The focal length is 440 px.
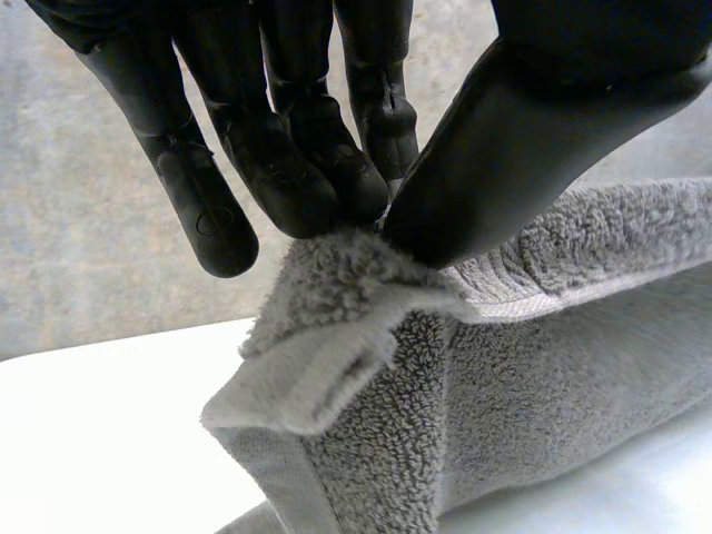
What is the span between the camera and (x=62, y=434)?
1.487 feet

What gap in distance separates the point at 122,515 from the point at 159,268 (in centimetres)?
41.9

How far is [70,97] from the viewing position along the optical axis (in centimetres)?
58.9

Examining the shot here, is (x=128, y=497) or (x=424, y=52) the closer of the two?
(x=128, y=497)

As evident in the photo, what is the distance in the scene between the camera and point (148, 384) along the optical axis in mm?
545

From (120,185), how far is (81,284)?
16.0 centimetres

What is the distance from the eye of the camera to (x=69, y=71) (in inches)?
22.88

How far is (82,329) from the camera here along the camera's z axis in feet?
2.176

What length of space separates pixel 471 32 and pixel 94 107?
64.8 cm

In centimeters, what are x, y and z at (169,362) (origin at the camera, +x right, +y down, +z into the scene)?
(-26.1, 12.7, 60.5)

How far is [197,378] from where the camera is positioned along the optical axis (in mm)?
558

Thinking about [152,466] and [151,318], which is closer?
[152,466]

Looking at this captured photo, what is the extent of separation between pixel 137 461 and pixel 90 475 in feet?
0.125

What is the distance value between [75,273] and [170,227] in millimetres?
150

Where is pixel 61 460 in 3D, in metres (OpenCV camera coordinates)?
(-0.283, 0.181, 0.414)

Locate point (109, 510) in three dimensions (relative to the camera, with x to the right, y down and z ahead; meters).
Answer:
(-0.200, 0.193, 0.349)

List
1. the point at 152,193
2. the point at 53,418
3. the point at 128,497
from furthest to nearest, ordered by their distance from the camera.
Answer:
1. the point at 152,193
2. the point at 53,418
3. the point at 128,497

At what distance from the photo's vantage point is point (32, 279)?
623mm

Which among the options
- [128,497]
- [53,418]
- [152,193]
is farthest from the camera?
[152,193]

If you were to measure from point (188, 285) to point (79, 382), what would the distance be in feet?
0.704

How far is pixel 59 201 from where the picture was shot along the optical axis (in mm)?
614

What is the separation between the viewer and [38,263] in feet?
2.036
